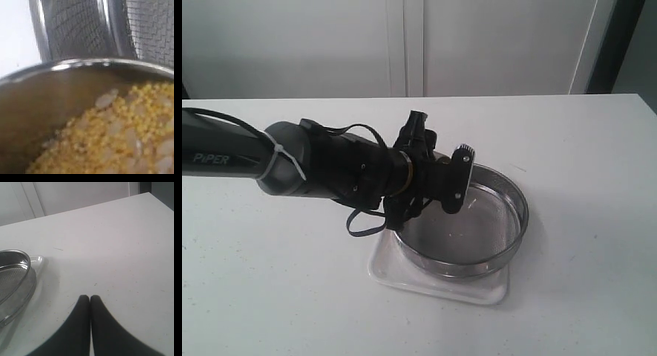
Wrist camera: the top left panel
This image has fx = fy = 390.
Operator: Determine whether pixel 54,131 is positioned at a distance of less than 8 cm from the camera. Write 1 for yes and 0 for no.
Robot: 0
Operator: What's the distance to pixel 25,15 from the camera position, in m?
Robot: 0.274 m
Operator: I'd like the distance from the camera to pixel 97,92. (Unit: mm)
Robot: 104 mm
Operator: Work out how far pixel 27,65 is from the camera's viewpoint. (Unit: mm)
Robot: 284 mm
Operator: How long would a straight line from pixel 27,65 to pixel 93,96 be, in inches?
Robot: 7.3 in
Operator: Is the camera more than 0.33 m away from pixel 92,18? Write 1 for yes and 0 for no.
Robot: 0
